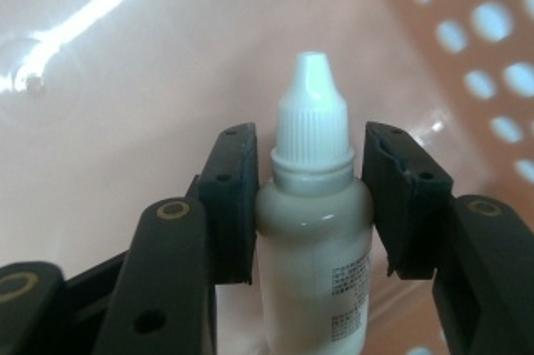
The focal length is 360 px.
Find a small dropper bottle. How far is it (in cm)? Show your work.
Position in the image: (314, 252)
Edges: (257, 213), (371, 213)
Size in the image = 371 − 257 = 114 px
Physical size ≈ 2.9 cm
Depth = focal length × physical size / size in the image = 360 × 2.9 / 114 = 9.2 cm
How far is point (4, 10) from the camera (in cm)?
10.0
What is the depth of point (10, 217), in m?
0.111
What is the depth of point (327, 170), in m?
0.091
